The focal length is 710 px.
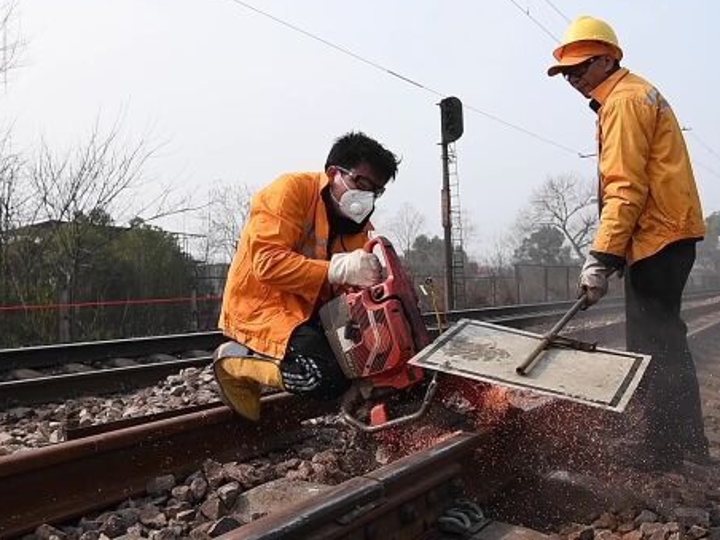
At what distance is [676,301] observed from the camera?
3632mm

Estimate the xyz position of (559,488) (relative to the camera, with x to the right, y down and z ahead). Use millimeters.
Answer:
(826, 901, 2897)

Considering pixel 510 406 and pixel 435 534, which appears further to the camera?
pixel 510 406

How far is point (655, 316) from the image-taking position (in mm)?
3637

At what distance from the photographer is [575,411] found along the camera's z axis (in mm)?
3721

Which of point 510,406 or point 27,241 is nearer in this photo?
point 510,406

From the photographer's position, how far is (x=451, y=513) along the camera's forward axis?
248 cm

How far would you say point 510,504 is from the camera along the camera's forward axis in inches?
115

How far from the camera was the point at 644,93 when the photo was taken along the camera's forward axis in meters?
3.41

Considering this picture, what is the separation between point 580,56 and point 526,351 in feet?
5.06

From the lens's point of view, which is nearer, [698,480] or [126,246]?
[698,480]

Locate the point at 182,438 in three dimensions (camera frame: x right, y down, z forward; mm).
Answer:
(-816, 778, 3329)

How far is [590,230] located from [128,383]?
63335 mm

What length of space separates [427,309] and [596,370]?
1114 cm

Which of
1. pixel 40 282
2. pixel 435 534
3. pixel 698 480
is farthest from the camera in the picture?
pixel 40 282

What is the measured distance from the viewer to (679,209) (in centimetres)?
340

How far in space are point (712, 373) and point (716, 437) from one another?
2656 mm

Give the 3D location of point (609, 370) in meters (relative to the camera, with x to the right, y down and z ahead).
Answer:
(1.05, 0.42, 2.93)

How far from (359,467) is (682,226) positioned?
1.94m

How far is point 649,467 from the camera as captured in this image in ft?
10.7

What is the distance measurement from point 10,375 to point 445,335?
482 centimetres

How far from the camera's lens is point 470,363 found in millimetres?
3029

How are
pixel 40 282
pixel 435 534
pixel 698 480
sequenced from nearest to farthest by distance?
pixel 435 534
pixel 698 480
pixel 40 282
